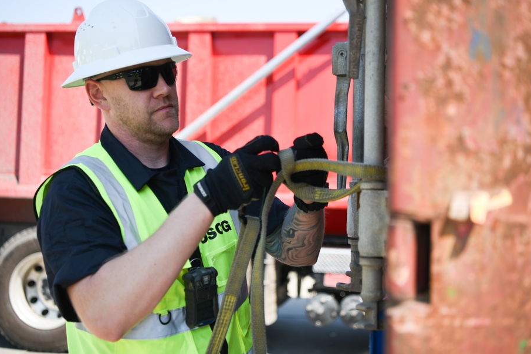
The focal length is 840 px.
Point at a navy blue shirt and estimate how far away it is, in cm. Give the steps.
Position in the image: (97, 225)
Opposite edges: (42, 248), (229, 152)
Size in pixels = √((229 − 42)² + (248 − 152)²) = 210 px
True size ≈ 43.8 cm
Distance from the camera = focal length × true size / size in pixels = 840 × 43.8 / 210 = 175.2 cm
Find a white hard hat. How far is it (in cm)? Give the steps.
Position in the image: (120, 39)
Opposite edges: (74, 52), (168, 27)
Size in pixels = √((168 − 74)² + (52 − 27)²) = 97 px
True size ≈ 24.1 cm
Distance from the camera = focal length × true size / size in pixels = 840 × 24.1 / 97 = 208.7 cm
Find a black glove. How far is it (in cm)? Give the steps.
Position in the image: (240, 176)
Opposite edges: (205, 204), (278, 145)
Size in pixels = √((278 − 205)² + (204 − 145)²) = 94 px
True size ≈ 18.7 cm
Distance from the camera = focal length × true size / size in pixels = 840 × 18.7 / 94 = 167.1 cm
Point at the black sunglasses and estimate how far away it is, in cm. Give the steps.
Position in the image: (146, 76)
Opposite edges: (95, 79), (177, 72)
Size in pixels = √((177 − 95)² + (79 − 72)²) = 82 px
True size ≈ 19.7 cm
Distance from the camera = focal length × true size / size in pixels = 840 × 19.7 / 82 = 201.8 cm
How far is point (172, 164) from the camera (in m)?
2.07
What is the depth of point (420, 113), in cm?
120.2
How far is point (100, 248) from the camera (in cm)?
169.1
